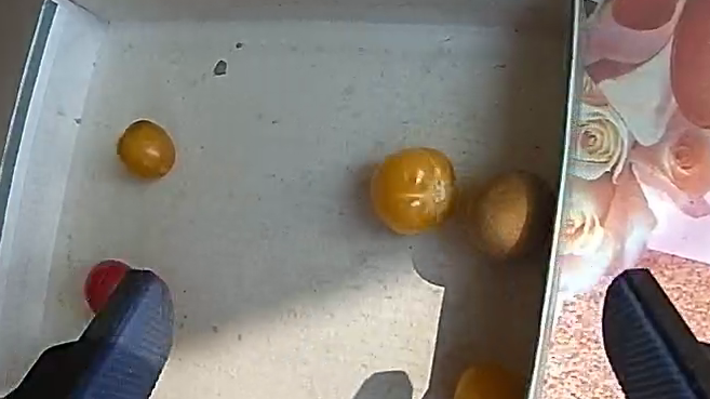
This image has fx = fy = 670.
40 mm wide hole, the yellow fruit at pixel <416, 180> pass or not Yes.
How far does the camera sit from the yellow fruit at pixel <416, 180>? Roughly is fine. Approx. 183 mm.
